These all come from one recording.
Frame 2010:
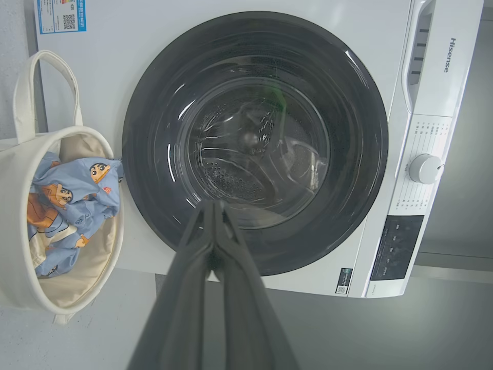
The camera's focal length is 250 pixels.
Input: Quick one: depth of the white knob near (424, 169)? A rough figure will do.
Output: 56cm
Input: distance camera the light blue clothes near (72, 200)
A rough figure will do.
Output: 40cm
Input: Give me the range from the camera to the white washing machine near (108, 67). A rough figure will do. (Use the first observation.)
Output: 51cm
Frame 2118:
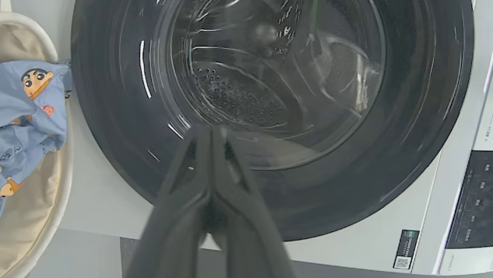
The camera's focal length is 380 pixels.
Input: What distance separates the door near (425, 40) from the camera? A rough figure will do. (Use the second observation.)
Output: 51cm
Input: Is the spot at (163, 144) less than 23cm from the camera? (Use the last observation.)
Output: no
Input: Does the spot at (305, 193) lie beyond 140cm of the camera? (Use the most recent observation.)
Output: no
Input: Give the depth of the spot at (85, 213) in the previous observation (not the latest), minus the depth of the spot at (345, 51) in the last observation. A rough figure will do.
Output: -12cm
